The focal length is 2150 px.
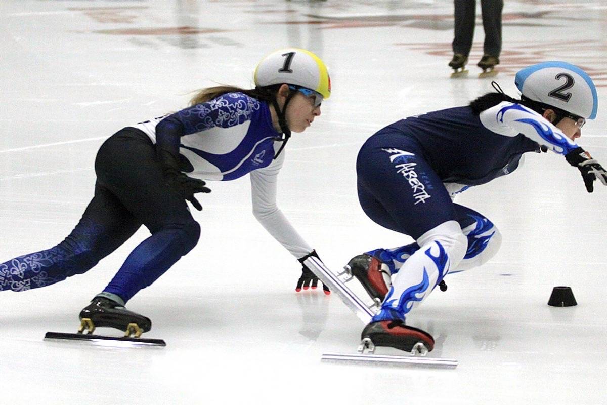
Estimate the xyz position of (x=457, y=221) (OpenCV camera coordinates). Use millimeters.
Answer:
(475, 60, 6656)

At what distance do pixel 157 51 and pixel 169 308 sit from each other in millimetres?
15352

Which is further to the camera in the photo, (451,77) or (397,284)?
(451,77)

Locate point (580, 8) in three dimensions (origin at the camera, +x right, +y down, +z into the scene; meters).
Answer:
(4.03, -2.82, 31.25)

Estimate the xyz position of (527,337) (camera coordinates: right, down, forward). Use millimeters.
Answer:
(713, 430, 6840)

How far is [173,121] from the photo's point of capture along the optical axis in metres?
6.51

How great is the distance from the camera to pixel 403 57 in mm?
21484

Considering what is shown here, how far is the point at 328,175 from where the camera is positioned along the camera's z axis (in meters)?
11.8

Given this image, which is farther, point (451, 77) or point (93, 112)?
point (451, 77)

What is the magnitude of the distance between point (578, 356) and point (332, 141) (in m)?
7.40

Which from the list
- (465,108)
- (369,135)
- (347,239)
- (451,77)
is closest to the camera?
(465,108)

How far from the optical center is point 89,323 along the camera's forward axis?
661cm

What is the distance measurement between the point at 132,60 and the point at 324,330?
14.5 m

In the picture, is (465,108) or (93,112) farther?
(93,112)

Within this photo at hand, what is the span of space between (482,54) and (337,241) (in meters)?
12.3

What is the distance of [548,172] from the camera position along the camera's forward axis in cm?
1201

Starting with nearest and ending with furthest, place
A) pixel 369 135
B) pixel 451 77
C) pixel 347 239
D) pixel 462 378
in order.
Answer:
pixel 462 378, pixel 347 239, pixel 369 135, pixel 451 77

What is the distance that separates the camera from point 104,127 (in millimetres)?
14789

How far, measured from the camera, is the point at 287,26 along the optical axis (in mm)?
27266

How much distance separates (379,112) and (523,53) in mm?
6196

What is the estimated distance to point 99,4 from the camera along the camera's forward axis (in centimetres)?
3475

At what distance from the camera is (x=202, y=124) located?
6.59 metres

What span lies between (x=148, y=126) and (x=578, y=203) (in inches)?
153
